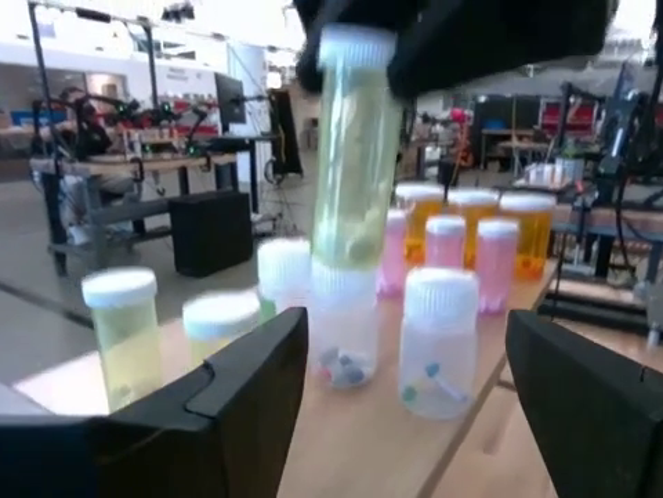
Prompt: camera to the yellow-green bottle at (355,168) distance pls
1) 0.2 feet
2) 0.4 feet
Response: 2

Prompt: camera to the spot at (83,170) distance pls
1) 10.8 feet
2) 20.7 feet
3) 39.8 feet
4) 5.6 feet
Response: 1

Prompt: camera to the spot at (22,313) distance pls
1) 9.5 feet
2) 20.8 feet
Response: 1

